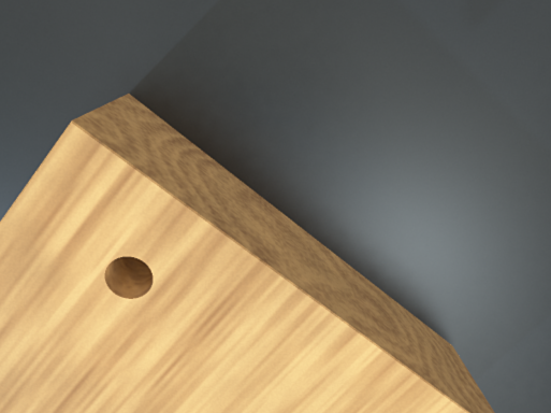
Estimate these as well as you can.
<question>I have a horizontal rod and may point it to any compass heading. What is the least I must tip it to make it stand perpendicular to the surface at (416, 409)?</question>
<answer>approximately 90 deg</answer>
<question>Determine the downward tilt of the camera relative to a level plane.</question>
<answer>approximately 70 deg</answer>
